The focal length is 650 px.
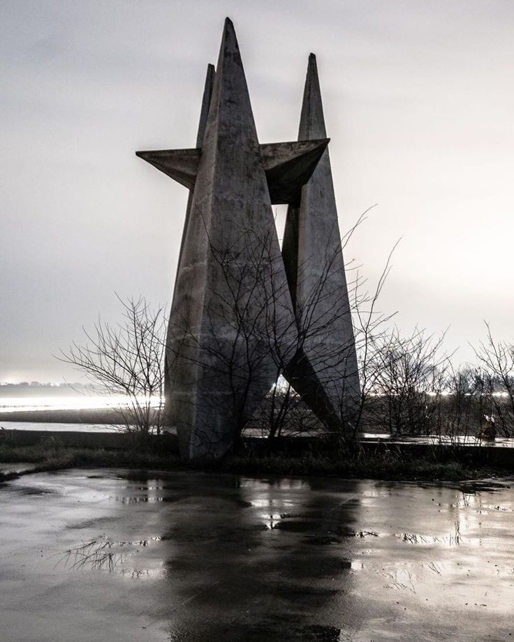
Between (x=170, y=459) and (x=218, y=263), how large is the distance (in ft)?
11.6

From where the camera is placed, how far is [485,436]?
12445 mm

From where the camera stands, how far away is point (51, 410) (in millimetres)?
29297

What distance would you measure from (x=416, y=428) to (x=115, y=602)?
12683 mm

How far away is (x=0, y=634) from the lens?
3.11 metres

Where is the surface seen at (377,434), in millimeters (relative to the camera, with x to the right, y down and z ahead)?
(2497, 2352, 13562)

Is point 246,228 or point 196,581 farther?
point 246,228

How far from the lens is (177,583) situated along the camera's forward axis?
3912mm

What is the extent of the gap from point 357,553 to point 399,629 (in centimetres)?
151

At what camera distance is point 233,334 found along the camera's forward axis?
457 inches

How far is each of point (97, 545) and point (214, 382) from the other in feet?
21.1

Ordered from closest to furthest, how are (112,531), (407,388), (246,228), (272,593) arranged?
(272,593) → (112,531) → (246,228) → (407,388)

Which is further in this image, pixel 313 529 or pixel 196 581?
pixel 313 529

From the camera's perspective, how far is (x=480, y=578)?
4.08 meters

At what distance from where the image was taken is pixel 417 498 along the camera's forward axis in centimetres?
730

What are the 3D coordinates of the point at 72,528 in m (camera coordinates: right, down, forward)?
(-1.54, 1.74, 5.48)

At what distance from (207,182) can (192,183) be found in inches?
80.0

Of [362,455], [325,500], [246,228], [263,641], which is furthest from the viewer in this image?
[246,228]

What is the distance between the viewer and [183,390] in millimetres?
11594

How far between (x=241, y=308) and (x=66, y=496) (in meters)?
5.29

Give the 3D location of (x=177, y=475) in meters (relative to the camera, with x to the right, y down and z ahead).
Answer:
(-1.13, 2.20, 9.30)

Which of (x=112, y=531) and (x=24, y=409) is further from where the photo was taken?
(x=24, y=409)

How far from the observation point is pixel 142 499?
6988mm
